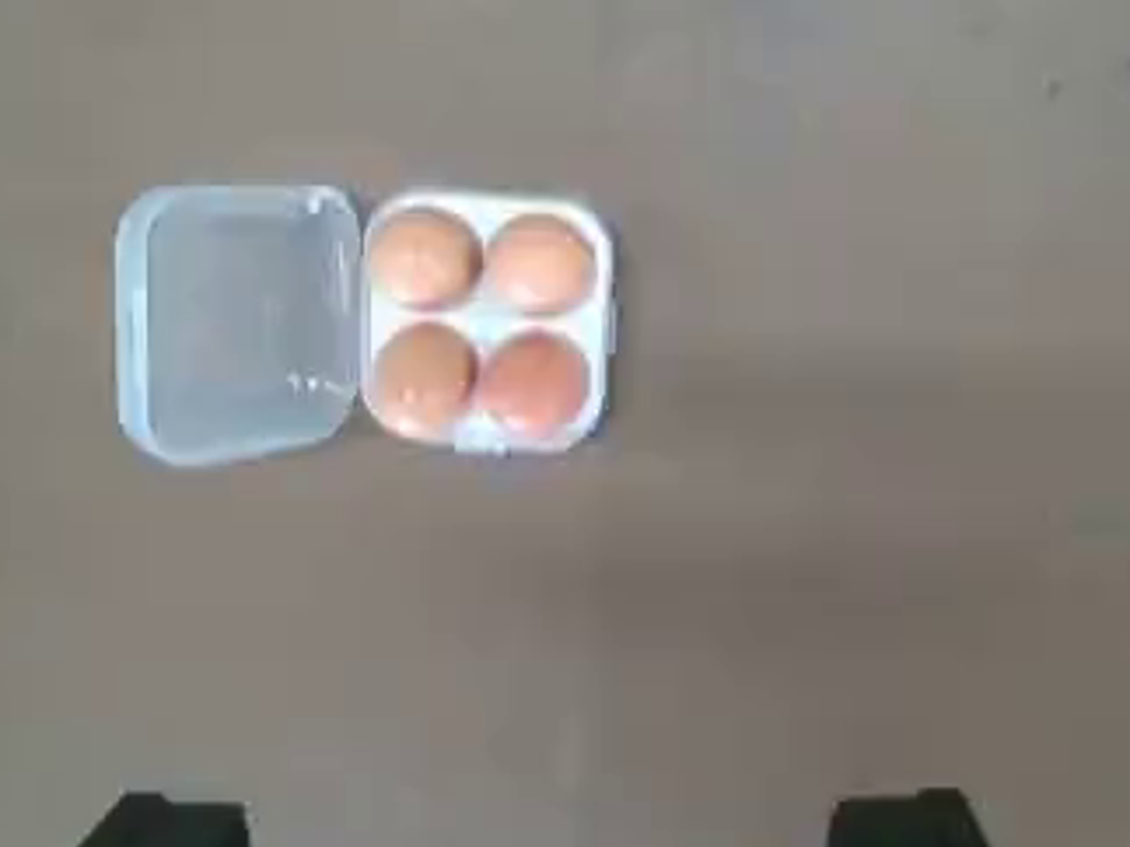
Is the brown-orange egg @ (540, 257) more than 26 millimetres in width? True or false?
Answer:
True
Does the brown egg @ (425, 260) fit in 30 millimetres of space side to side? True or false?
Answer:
False
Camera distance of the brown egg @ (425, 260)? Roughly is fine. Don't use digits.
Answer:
Five hundred twenty-eight millimetres
